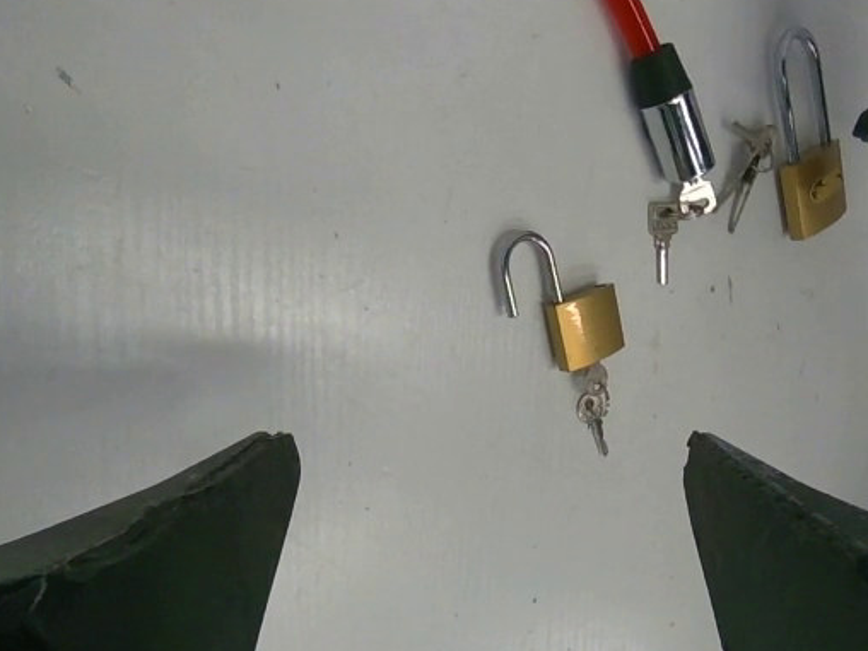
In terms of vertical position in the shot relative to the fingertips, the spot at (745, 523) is further down.
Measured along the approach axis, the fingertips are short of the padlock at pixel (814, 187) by 25.1 centimetres.
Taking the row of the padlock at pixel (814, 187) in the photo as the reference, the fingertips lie below it.
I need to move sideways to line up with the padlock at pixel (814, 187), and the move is 19.0 centimetres right.
